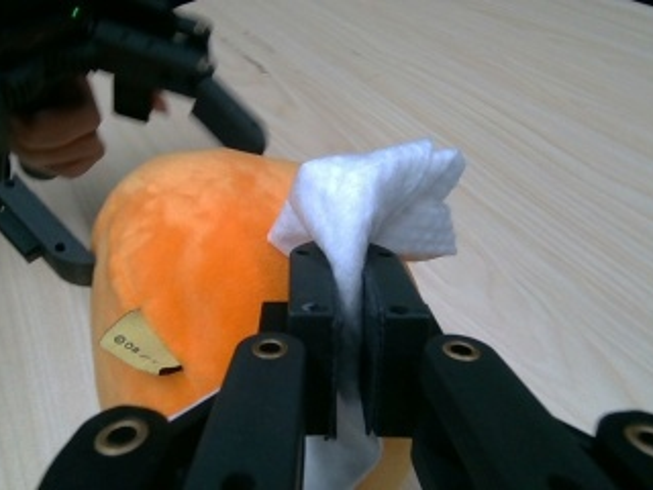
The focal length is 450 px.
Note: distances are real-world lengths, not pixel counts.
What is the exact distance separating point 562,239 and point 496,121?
113 millimetres

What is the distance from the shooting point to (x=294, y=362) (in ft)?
0.212

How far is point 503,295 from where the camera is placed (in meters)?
0.233

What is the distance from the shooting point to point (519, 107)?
13.33 inches

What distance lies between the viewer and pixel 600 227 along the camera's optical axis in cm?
26.0

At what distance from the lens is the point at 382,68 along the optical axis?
1.259ft

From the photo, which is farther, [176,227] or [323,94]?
[323,94]

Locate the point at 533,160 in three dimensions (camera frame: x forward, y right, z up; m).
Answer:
(0.299, 0.135, 0.055)

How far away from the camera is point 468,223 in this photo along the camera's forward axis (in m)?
0.265

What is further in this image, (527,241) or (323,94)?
(323,94)

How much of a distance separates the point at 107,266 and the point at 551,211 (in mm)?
245

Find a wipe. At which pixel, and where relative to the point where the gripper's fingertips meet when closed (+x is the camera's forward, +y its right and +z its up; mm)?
[378,199], offset (-15, 10, 17)

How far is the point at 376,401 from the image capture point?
77 millimetres

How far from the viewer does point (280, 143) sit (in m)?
0.322

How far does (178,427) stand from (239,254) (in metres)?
0.055

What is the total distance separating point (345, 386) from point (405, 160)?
2.07 inches

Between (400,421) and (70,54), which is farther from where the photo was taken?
(70,54)

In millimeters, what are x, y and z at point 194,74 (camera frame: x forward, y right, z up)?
(185, -56, 72)
